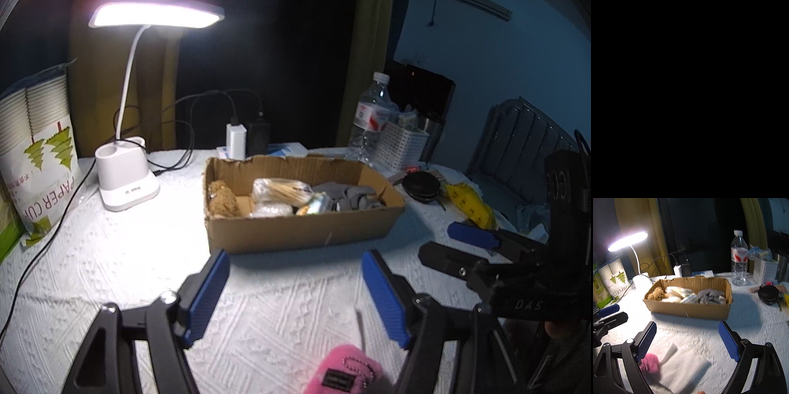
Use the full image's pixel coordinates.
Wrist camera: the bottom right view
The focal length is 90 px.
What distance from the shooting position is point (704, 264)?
2.745 feet

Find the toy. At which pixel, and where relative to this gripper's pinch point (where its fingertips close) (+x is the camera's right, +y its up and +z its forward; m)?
(650, 364), offset (-0.078, -0.103, 0.008)

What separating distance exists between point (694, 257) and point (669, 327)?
2.317 ft

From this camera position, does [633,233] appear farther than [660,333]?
Yes

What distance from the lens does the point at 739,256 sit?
281 mm

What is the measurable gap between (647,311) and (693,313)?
0.183 m

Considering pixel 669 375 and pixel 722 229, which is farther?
pixel 722 229

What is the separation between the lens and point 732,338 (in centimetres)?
7.7

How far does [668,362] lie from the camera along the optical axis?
0.166 metres

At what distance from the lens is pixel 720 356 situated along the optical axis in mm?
163

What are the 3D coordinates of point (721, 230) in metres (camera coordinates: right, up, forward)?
(0.281, 0.587, 0.644)

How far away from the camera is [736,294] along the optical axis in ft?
1.034

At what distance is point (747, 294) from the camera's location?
11.88 inches

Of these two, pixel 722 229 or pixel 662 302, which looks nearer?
pixel 662 302

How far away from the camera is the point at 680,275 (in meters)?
0.413

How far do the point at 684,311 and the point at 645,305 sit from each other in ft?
0.648

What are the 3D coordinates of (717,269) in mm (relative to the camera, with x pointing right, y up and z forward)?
(261, 259, 872)

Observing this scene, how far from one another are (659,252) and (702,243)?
396 millimetres
